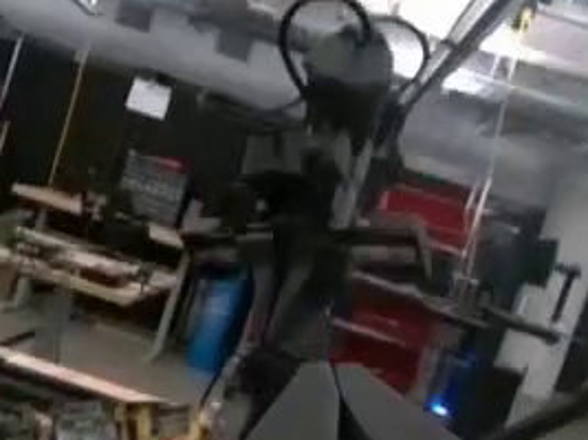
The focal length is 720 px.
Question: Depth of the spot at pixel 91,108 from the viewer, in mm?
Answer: 4913 mm

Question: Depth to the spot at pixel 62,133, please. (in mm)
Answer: 4876 mm

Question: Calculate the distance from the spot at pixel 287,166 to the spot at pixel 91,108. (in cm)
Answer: 469.8 cm

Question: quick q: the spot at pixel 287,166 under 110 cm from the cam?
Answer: yes

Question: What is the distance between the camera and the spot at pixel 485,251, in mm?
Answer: 4372 mm

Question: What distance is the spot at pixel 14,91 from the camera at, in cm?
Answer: 487.5 cm

